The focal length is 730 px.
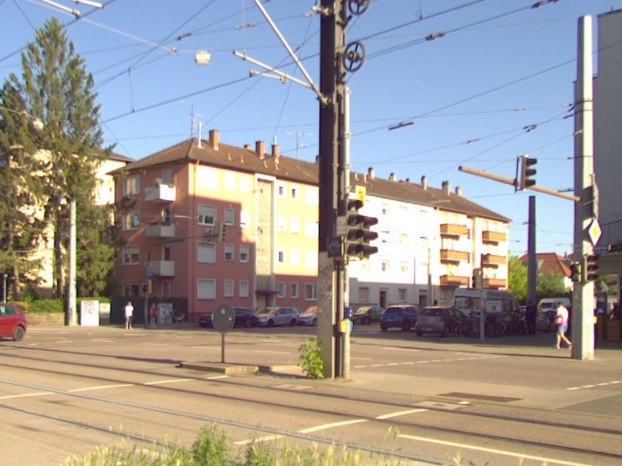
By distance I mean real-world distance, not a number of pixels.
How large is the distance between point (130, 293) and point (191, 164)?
428 inches

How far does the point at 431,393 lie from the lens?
40.5 feet

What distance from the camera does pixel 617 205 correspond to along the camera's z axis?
37.8m

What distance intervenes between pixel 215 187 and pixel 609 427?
48.8m

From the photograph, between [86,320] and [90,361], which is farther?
[86,320]

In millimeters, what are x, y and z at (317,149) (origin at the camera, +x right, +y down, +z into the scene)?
(99, -1576, 14462)

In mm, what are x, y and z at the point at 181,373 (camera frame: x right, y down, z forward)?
(-2784, 2918, 15273)

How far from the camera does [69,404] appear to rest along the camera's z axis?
10.3 meters

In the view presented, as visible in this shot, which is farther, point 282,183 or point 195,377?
point 282,183

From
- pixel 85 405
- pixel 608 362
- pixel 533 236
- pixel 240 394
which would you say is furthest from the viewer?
pixel 533 236

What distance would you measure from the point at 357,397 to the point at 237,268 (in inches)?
1823

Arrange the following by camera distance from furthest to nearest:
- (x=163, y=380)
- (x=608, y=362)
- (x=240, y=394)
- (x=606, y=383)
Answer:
(x=608, y=362)
(x=606, y=383)
(x=163, y=380)
(x=240, y=394)

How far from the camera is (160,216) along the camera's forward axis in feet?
183

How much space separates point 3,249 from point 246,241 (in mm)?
18780

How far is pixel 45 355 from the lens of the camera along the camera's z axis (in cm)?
2046

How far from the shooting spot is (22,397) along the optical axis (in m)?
11.1

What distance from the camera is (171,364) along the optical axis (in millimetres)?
17397

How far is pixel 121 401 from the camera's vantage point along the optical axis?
1066 cm

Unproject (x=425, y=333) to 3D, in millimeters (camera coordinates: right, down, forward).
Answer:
(5460, 4758, 35602)

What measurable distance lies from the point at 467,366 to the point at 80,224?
35.6m

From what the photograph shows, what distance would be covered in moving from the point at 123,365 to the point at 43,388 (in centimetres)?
507

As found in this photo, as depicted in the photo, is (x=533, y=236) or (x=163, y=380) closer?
(x=163, y=380)

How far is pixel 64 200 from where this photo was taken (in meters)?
51.4
